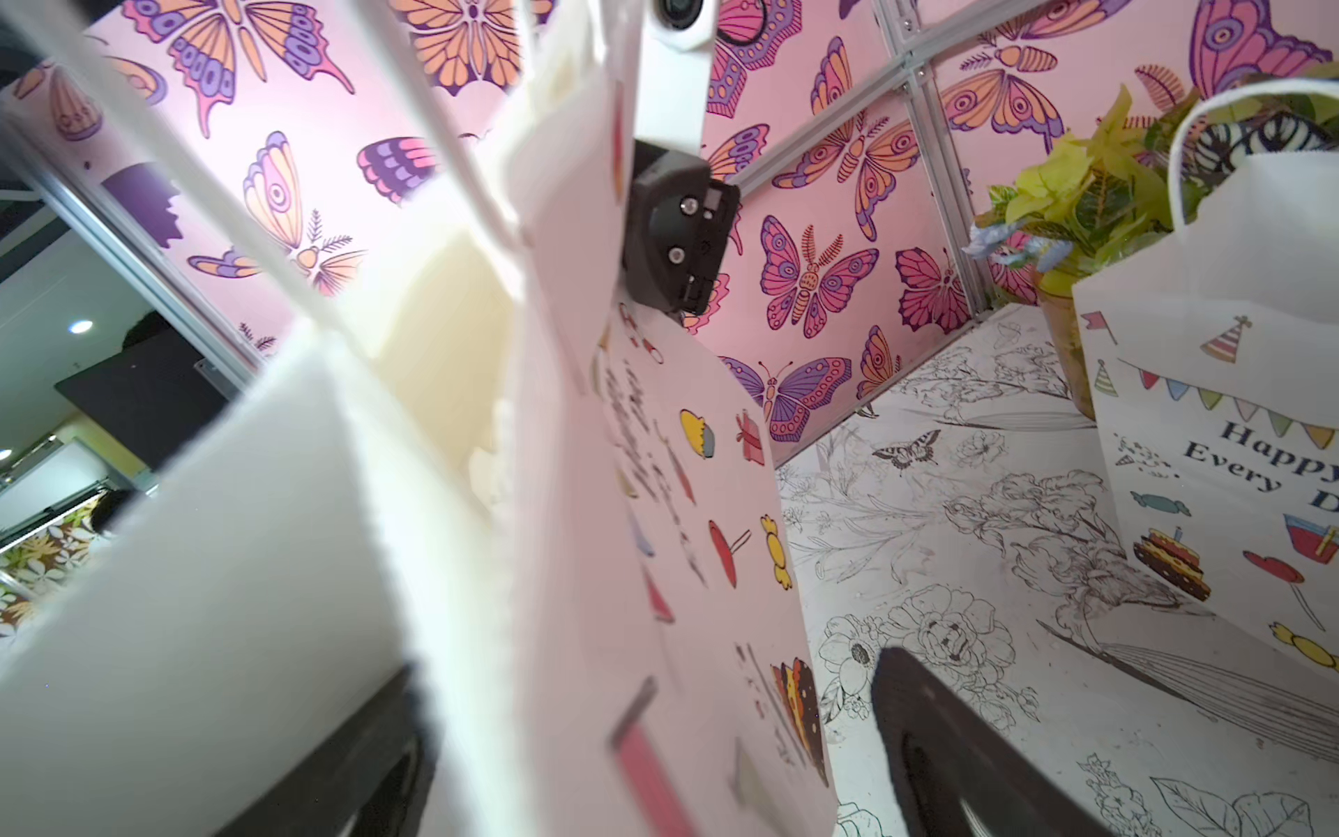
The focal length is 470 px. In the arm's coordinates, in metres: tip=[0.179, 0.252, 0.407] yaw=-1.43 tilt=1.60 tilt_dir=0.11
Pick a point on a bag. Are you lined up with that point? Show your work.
Bag: pixel (1211, 318)
Spot straight below the gripper: (661, 679)
Offset right in the image: about 0.260 m
Offset up in the image: about 0.179 m
Image right, in the arm's axes = (cos(yaw), sin(yaw)) = (cos(-1.43), sin(-1.43)) = (0.140, -0.990)
Image up, in the arm's axes = (-sin(yaw), cos(yaw)) = (0.990, 0.140)
Move = offset right * image right + offset up * image up = 0.260 * (0.140, -0.990) + 0.179 * (0.990, 0.140) = (0.214, -0.232) m
New position = tip + move = (0.179, 0.252) + (0.214, -0.232) = (0.393, 0.020) m
Length of the move = sqrt(0.214^2 + (-0.232)^2) = 0.316 m
Lined up (within 0.02 m)? 0.316 >= 0.02, so no
